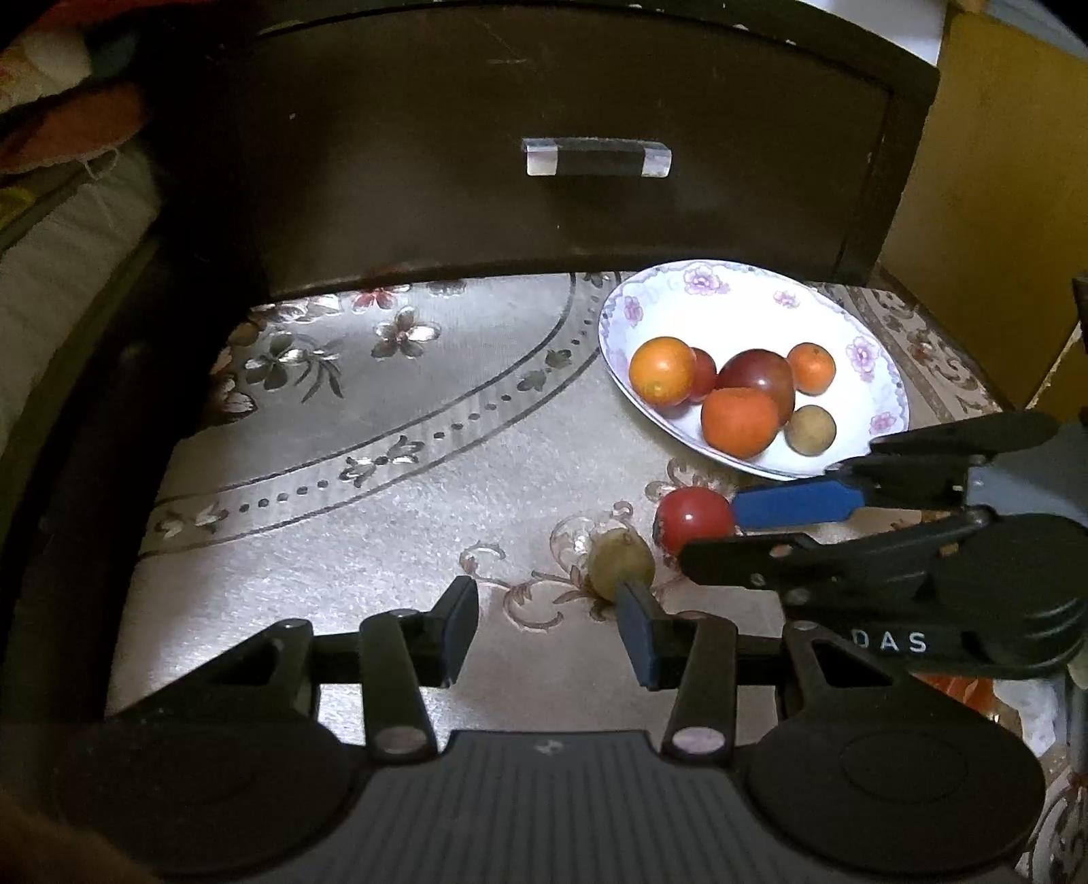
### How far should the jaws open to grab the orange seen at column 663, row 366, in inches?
1.2 inches

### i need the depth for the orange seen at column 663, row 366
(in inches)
8.3 inches

